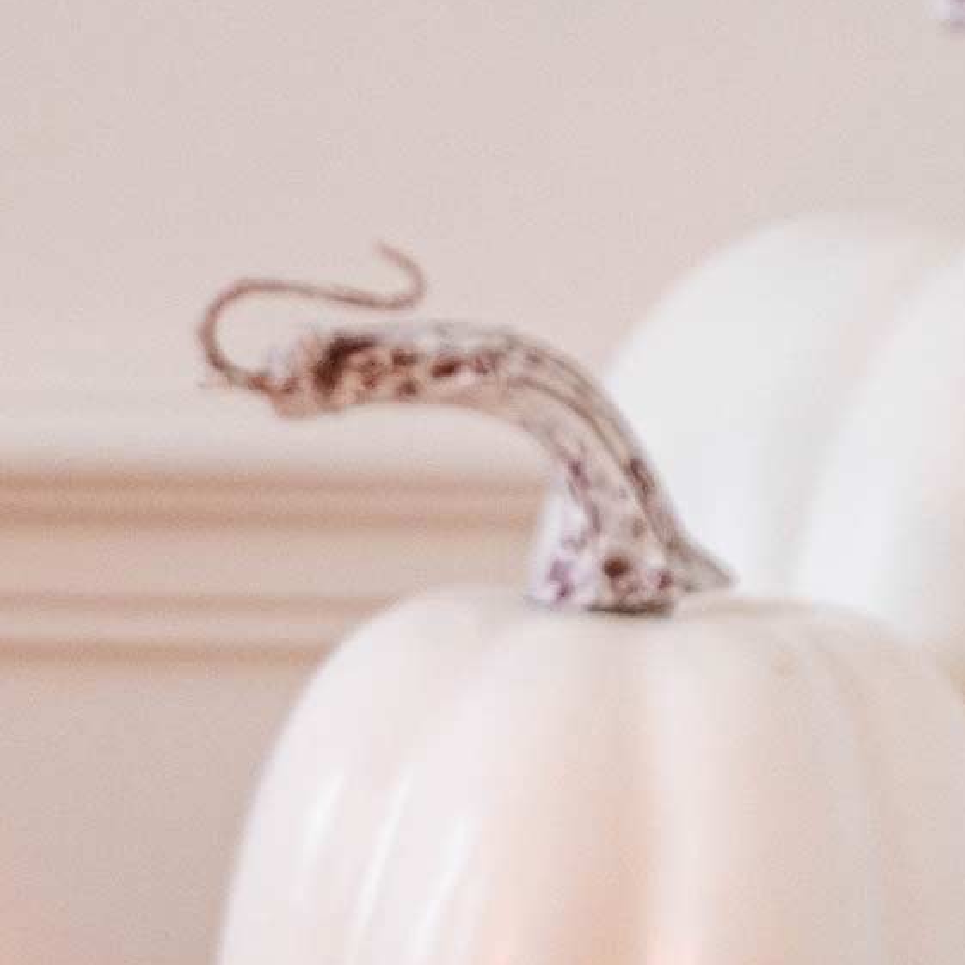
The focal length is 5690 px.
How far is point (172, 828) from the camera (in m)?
0.90
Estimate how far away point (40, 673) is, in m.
0.89
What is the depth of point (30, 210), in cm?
87.9
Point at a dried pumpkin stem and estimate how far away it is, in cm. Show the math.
Position in the image: (511, 384)
Opposite edges: (238, 281), (728, 582)
Span in pixels = √((728 - 238)² + (582 - 281)²) = 575 px
Real span ≈ 7.1 cm
Depth = focal length · real span / span in pixels = 5690 · 7.1 / 575 = 70.3 cm
